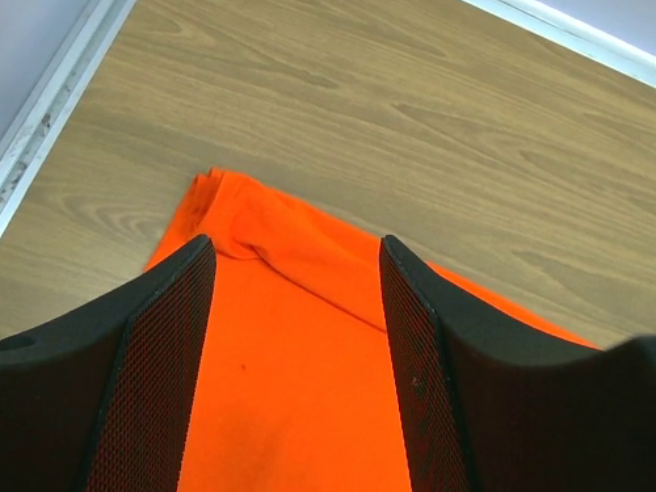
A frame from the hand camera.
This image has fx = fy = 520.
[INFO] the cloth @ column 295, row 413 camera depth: 33.6 cm
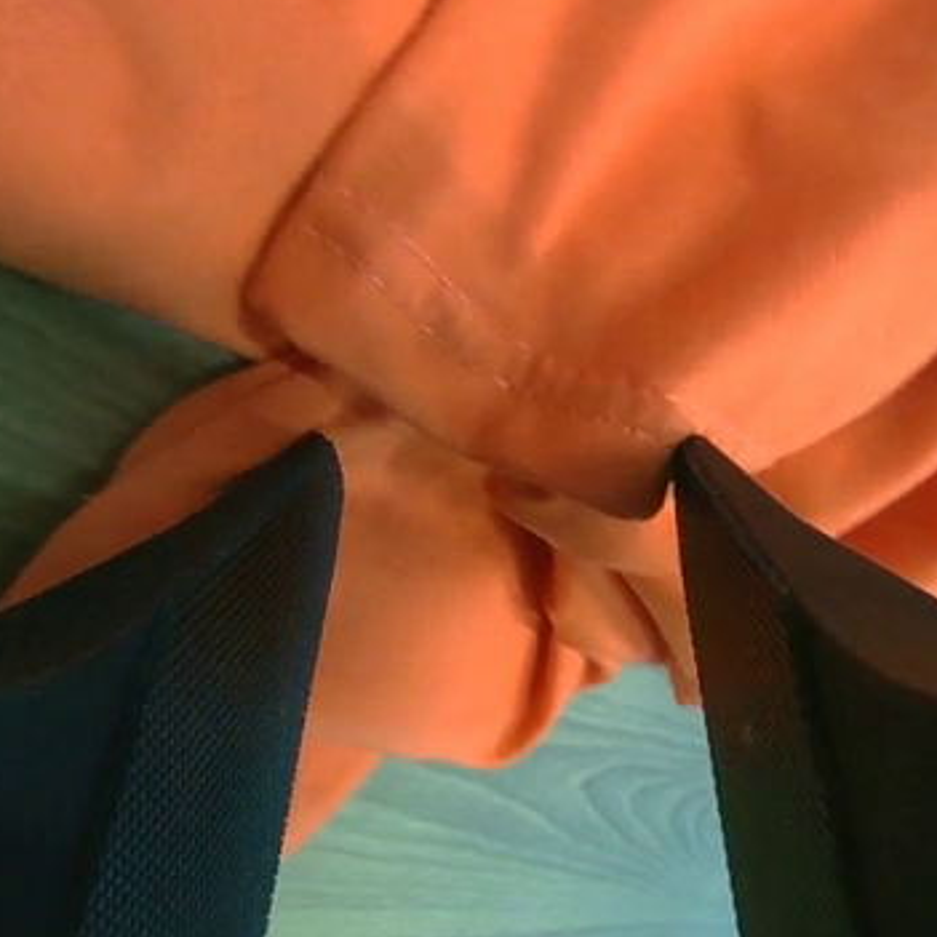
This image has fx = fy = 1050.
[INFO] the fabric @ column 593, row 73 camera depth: 13.4 cm
